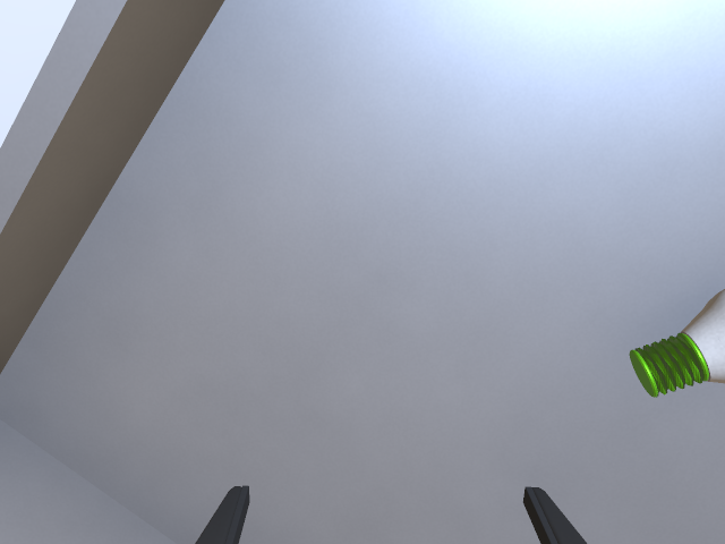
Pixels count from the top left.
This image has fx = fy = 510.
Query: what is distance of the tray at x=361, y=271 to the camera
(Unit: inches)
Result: The depth of the tray at x=361, y=271 is 5.2 inches.
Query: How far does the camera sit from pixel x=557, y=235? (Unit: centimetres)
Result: From where the picture was taken, pixel x=557, y=235 is about 12.4 centimetres away.
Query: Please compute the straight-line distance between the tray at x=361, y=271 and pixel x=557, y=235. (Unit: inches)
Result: Measured in 3D, the distance from the tray at x=361, y=271 to pixel x=557, y=235 is 1.9 inches.
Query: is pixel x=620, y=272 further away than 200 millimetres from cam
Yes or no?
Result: No.
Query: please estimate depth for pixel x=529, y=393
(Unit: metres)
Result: The camera sees pixel x=529, y=393 at a depth of 0.135 metres.
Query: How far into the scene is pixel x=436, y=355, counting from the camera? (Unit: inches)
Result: Along the camera's viewing axis, pixel x=436, y=355 is 5.3 inches out.
